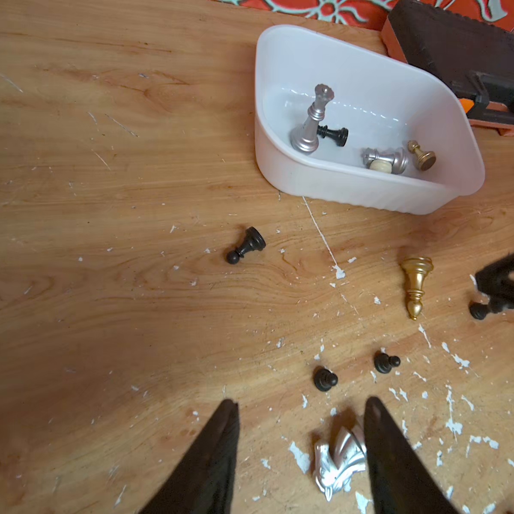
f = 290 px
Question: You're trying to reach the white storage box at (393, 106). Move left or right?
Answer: Right

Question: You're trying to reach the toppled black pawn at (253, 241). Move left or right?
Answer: Left

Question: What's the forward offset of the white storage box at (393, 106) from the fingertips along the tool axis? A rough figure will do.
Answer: 34 cm

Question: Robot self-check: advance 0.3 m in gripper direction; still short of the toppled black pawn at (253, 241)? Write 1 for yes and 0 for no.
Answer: 0

